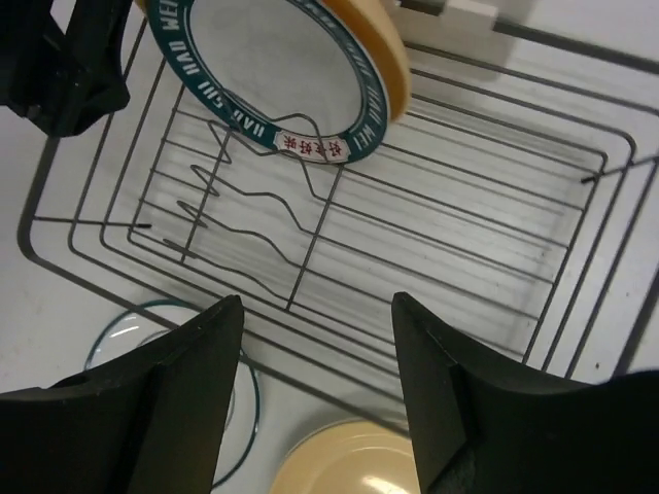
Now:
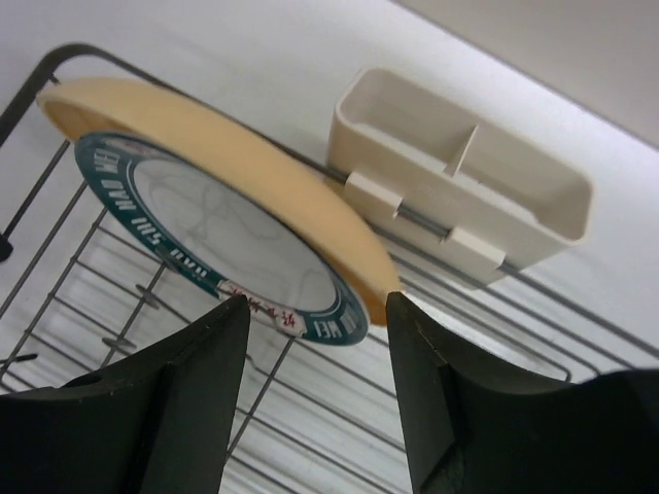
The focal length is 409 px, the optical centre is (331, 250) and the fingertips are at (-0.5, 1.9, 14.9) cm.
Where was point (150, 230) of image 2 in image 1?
[214, 93]
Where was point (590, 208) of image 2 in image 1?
out of view
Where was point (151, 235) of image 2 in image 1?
[215, 98]
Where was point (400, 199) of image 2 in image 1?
out of view
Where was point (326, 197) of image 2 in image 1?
out of view
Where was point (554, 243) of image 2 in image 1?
out of view
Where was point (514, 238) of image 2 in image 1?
out of view
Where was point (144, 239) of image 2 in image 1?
[210, 104]
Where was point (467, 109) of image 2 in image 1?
out of view
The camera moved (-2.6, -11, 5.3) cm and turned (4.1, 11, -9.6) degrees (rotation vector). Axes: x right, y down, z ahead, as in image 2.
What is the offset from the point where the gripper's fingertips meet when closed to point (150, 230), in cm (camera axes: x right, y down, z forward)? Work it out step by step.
Match in image 1: (214, 93)
Lens distortion: small
With the camera's turn undone = (214, 93) rotated by (-4.1, -11, 9.6) degrees = (156, 91)
Parallax in y = 91 - 230 = -139 px
Pixels from centre = 91 - 250 = -159 px
Depth = (focal length * move down - pixels from centre * move ahead) / parallax = (409 * (-11) - (-159) * 5.3) / (-139) = (-4499 - (-842.7)) / (-139) = -3656.3 / (-139) = 26.3 cm
Right of the camera = (x - centre x) * depth / focal length = (150 - 331) * 26.3 / 409 = -11.6 cm
Down from the camera = (y - centre y) * depth / focal length = (230 - 250) * 26.3 / 409 = -1.3 cm
From the fingertips = (right, down, depth) - fingertips = (-11.6, -1.3, 26.3) - (-0.5, 1.9, 14.9) = (-11.1, -3.2, 11.4) cm
If I closed now, would that point be between the fingertips? no
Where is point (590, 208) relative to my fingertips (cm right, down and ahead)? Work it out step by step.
Match in image 1: out of view, so can't triangulate
Depth ~ 18.5 cm
Right of the camera ~ 11.9 cm
Down from the camera ~ -1.9 cm
From the fingertips = (right, down, depth) - fingertips = (11.9, -1.9, 18.5) - (-0.5, 1.9, 14.9) = (12.4, -3.8, 3.6) cm
If I closed now, would that point be between the fingertips? no
